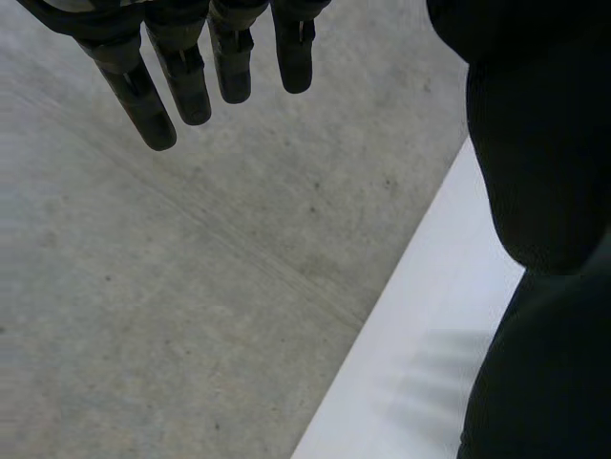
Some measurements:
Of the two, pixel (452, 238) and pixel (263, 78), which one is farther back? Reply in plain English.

Pixel (263, 78), I'd say.

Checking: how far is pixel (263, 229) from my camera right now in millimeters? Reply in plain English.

Approximately 530 mm.

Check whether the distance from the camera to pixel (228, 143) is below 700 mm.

yes

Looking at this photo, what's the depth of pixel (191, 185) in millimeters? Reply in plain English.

It's roughly 518 mm from the lens.

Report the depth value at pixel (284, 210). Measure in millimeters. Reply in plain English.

Approximately 543 mm.

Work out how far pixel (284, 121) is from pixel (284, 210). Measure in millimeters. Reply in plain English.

Close to 141 mm.

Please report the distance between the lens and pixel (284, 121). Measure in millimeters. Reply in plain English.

It's roughly 574 mm from the lens.

